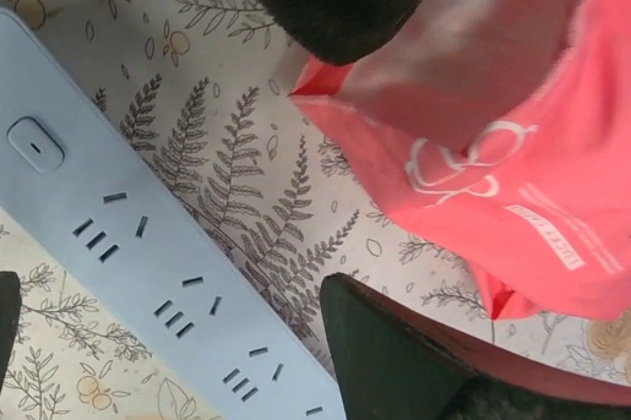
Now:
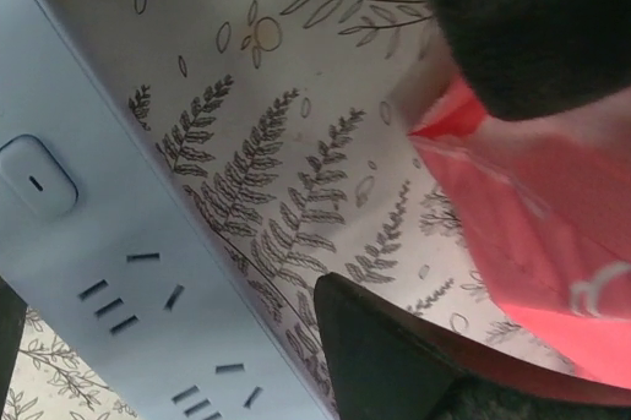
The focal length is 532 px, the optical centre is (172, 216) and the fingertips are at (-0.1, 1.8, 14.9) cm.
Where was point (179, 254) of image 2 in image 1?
[141, 194]
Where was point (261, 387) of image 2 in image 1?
[220, 296]
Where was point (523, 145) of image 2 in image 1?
[373, 93]
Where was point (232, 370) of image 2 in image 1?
[194, 283]
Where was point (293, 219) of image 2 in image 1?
[225, 175]
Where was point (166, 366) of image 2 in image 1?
[144, 283]
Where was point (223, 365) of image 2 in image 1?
[187, 279]
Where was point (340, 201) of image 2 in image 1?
[256, 157]
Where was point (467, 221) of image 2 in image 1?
[352, 157]
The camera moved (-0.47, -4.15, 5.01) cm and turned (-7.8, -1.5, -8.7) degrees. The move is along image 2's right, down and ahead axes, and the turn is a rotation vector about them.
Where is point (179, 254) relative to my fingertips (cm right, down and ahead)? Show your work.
Match in image 1: (141, 194)
Lens distortion: small
Without the rotation = (141, 194) rotated by (7.8, 1.5, 8.7) degrees = (164, 117)
Shift in y = 117 − 254 = -137 px
Pixels from centre = 117 − 216 = -99 px
Depth = (focal length × move down − pixels from centre × move ahead) / shift = (532 × (-4.15) − (-99) × 5.01) / (-137) = (-2207.8 − (-495.99)) / (-137) = -1711.81 / (-137) = 12.5 cm
Right of the camera = (x − centre x) × depth / focal length = (179 − 172) × 12.5 / 532 = 0.2 cm
Down from the camera = (y − centre y) × depth / focal length = (254 − 216) × 12.5 / 532 = 0.9 cm
Offset = (right, down, depth) − fingertips = (0.2, 0.9, 12.5) − (-0.1, 1.8, 14.9) = (0.3, -0.9, -2.4) cm
If I closed now, would that point be between the fingertips? no
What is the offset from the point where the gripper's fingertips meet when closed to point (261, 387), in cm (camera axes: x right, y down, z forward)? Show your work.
Match in image 1: (220, 296)
Lens distortion: small
Without the rotation = (220, 296) rotated by (7.8, 1.5, 8.7) degrees = (226, 231)
Shift in y = 231 − 387 = -156 px
Pixels from centre = 231 − 216 = 15 px
Depth = (focal length × move down − pixels from centre × move ahead) / shift = (532 × (-4.15) − 15 × 5.01) / (-156) = (-2207.8 − 75.15) / (-156) = -2282.95 / (-156) = 14.6 cm
Right of the camera = (x − centre x) × depth / focal length = (261 − 172) × 14.6 / 532 = 2.4 cm
Down from the camera = (y − centre y) × depth / focal length = (387 − 216) × 14.6 / 532 = 4.7 cm
Offset = (right, down, depth) − fingertips = (2.4, 4.7, 14.6) − (-0.1, 1.8, 14.9) = (2.5, 2.9, -0.3) cm
If I closed now, would that point be between the fingertips? maybe
